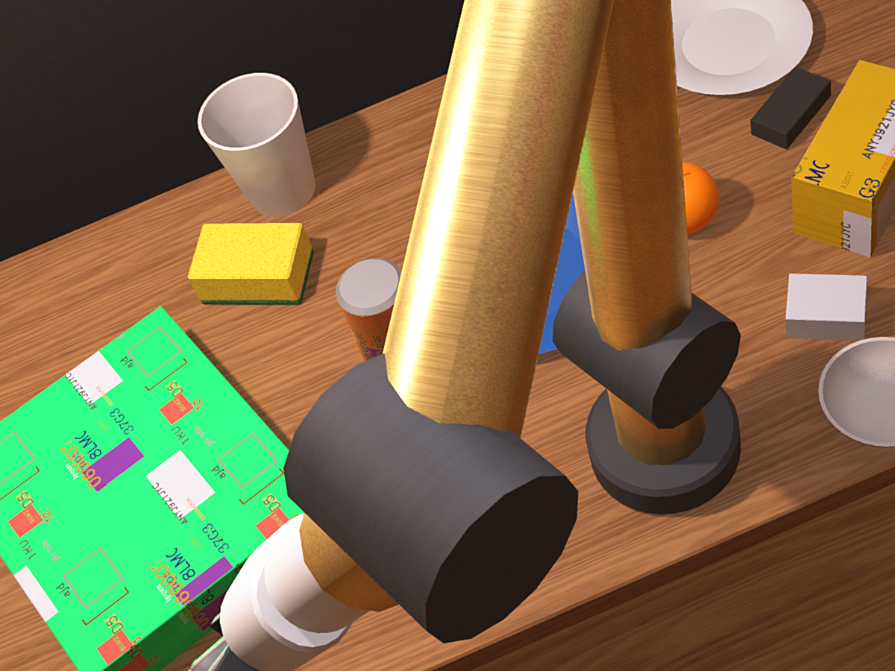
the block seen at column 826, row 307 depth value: 1.21 m
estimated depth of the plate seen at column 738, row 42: 1.42 m
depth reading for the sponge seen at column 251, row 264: 1.34 m
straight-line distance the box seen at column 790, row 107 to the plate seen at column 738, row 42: 0.11 m
